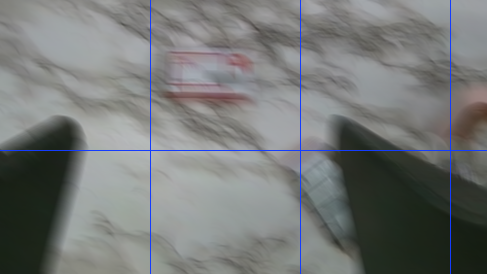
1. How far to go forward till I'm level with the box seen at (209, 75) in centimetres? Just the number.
14.0
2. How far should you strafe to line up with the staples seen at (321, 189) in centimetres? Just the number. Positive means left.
-8.2
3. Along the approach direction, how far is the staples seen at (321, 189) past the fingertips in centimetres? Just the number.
7.1
